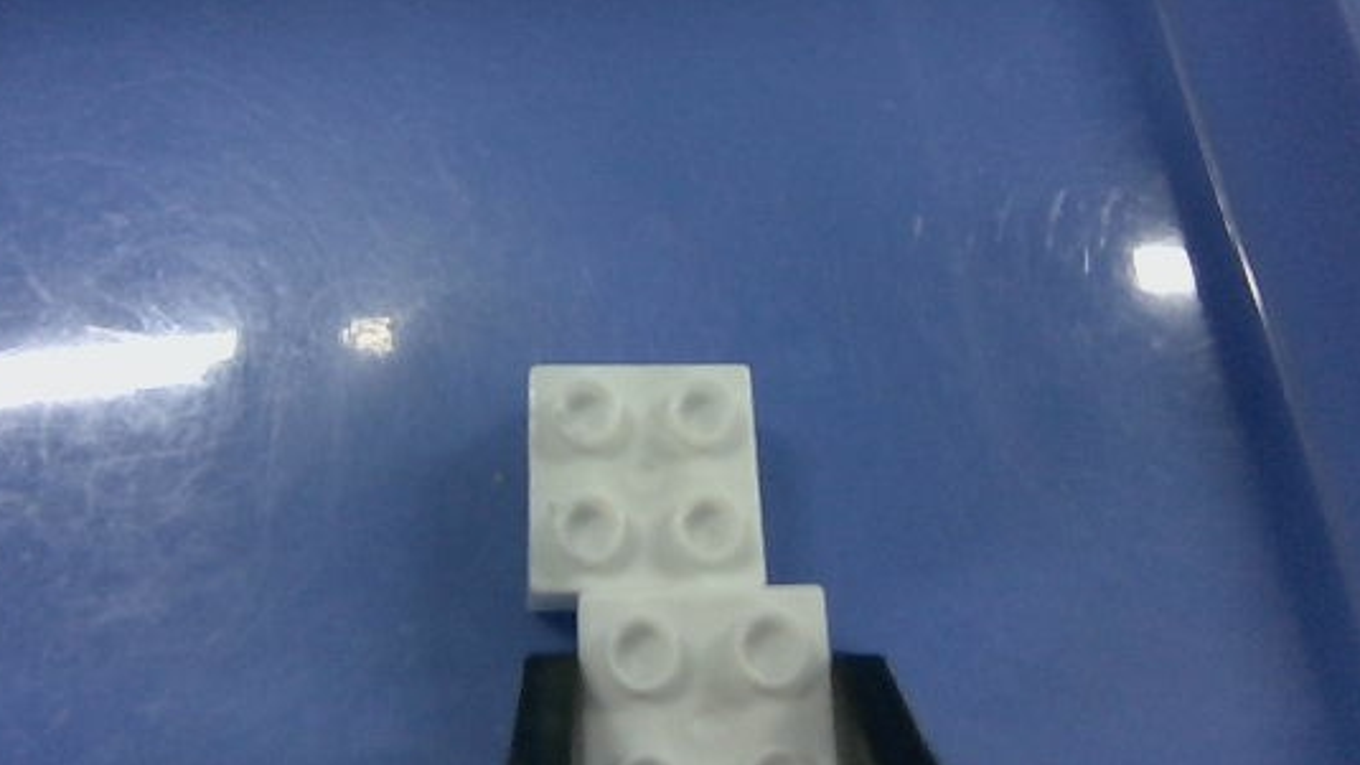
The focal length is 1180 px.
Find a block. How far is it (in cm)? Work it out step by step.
Location: (644, 466)
Endpoints: (530, 487), (758, 487)
Span in the image = 758 - 530 = 228 px
Real span ~ 3.1 cm
Depth = focal length * real span / span in the image = 1180 * 3.1 / 228 = 16.0 cm
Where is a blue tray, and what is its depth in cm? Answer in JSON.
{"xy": [303, 67], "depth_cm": 20.7}
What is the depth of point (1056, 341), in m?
0.197
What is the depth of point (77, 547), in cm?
17.3
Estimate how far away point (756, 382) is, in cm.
19.0
